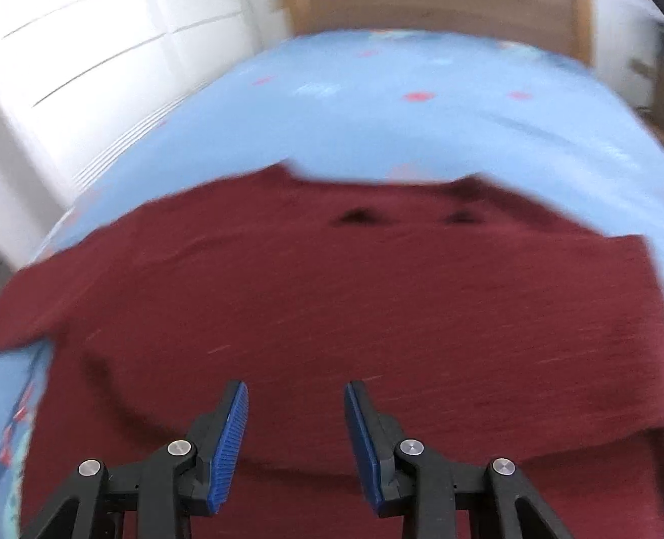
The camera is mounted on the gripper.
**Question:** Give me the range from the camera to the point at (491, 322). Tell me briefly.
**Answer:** Roughly 17.6 centimeters from the viewpoint.

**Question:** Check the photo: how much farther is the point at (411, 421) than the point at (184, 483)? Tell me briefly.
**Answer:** Estimated 9.0 centimeters.

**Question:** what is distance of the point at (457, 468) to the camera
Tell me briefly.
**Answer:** Around 6.8 centimeters.

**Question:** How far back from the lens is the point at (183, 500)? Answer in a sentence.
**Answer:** It's about 5.4 centimeters away.

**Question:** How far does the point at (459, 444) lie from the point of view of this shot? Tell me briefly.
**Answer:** Roughly 13.5 centimeters from the viewpoint.

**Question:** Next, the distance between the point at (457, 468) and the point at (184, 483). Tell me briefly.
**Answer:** Best guess: 7.3 centimeters.

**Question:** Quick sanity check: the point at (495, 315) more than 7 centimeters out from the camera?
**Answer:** yes

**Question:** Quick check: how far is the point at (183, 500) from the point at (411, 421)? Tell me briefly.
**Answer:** ~12.5 centimeters

